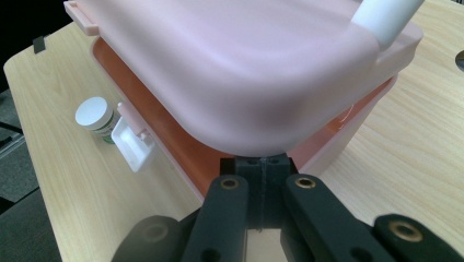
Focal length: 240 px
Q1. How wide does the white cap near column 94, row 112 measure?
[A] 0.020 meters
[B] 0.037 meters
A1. B

